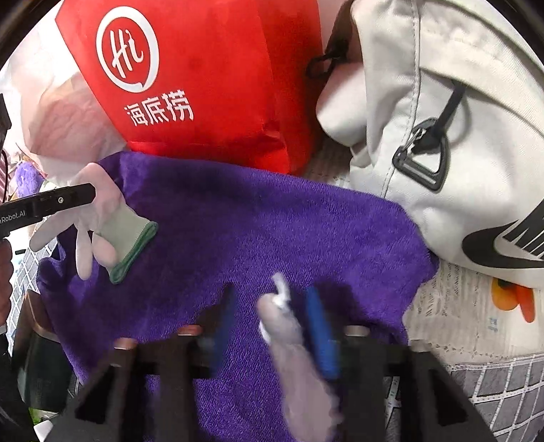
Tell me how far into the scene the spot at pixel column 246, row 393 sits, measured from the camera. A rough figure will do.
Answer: 10 cm.
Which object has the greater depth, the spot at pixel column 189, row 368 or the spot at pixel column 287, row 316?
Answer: The spot at pixel column 287, row 316.
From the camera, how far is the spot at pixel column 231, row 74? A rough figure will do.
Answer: 11 cm.
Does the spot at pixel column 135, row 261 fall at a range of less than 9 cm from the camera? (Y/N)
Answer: N.
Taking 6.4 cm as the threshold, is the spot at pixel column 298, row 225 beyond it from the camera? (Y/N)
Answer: Y.
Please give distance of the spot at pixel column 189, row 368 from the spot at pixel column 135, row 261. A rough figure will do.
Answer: 15 cm.
